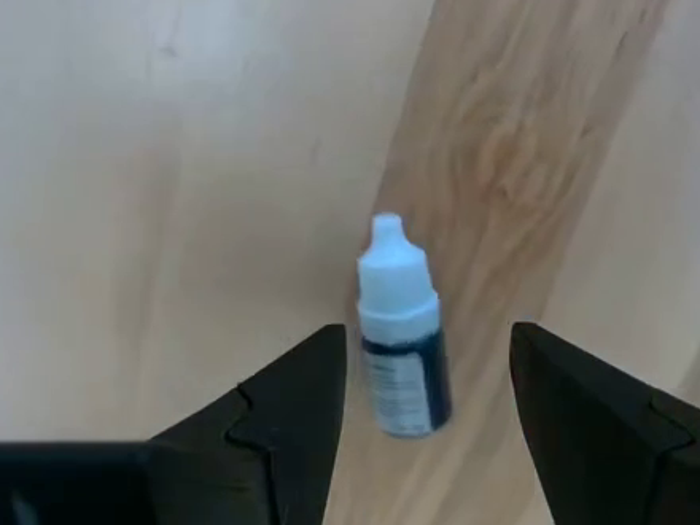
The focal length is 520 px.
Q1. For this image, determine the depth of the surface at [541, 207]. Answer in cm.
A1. 11.5 cm

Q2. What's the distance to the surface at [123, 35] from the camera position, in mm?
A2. 106 mm

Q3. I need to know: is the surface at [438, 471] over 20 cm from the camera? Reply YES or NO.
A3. NO

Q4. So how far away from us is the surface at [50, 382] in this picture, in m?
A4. 0.132 m

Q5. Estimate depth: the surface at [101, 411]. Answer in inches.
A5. 5.3 in

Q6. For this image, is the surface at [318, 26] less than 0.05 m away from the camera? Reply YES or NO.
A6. NO

